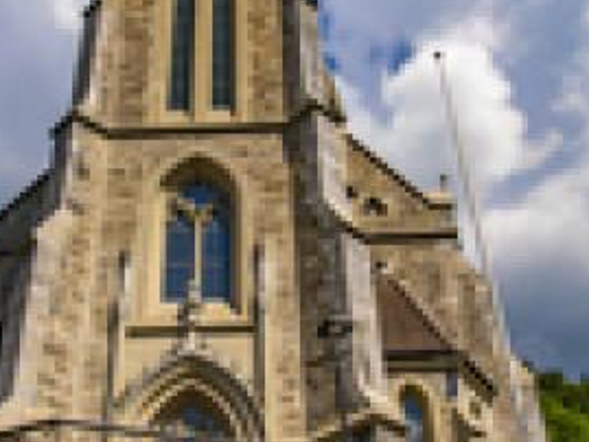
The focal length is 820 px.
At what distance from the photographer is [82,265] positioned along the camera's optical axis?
16087 mm

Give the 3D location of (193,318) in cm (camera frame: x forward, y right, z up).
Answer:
(1540, -190, -183)

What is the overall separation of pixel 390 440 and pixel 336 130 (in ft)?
26.5

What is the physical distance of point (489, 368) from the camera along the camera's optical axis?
18491 millimetres

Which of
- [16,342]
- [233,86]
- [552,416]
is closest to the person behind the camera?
[16,342]

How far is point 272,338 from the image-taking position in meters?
15.4

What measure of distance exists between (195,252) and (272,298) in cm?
215

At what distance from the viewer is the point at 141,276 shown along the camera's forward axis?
16.3m

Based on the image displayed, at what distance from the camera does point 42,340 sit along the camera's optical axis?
14.5 m

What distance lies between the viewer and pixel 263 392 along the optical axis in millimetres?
14690

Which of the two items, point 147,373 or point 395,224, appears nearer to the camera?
point 147,373

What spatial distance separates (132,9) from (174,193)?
18.6 feet

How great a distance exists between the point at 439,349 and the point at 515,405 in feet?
9.91

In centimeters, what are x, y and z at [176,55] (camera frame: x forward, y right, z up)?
(1996, -292, 408)

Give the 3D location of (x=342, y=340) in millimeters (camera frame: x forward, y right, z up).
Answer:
(14408, 837, -2082)

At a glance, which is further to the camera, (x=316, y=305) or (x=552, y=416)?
(x=552, y=416)

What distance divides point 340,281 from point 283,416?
2643 millimetres

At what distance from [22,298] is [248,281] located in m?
4.26

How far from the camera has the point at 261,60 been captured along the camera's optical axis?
19.6 m

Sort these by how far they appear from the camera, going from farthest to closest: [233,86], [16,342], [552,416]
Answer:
[552,416] → [233,86] → [16,342]

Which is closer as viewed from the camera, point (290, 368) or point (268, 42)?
point (290, 368)

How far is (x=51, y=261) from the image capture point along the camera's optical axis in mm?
15284

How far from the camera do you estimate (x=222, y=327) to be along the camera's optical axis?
51.0 ft
